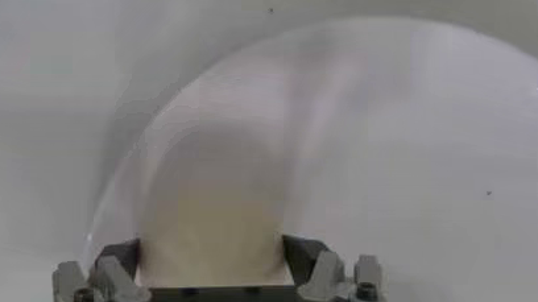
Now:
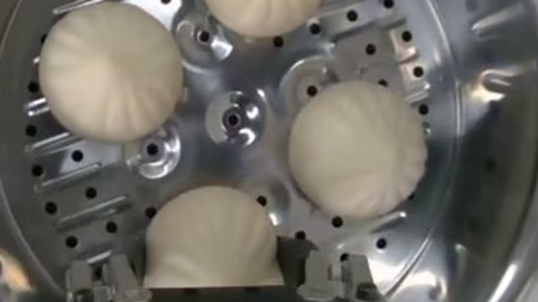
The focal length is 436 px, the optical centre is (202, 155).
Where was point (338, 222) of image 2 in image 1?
out of view
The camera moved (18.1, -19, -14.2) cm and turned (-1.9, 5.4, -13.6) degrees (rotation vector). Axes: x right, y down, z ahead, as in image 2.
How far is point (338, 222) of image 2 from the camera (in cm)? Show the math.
Match in image 1: out of view, so can't triangulate
Depth by eye ≈ 26.9 cm
